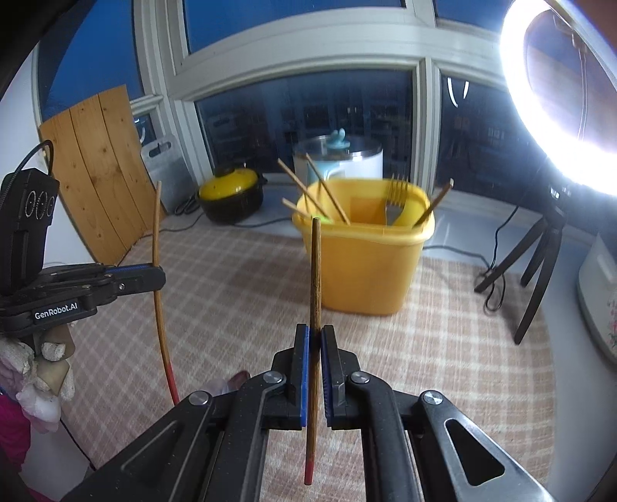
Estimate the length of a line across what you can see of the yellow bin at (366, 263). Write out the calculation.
Actual span ~ 17.4 cm
Edges: (360, 314), (364, 178)
Span in pixels = sqrt((364 - 360)**2 + (314 - 178)**2) = 136 px
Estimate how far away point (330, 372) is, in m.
0.083
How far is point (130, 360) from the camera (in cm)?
27.2
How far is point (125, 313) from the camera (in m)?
0.345
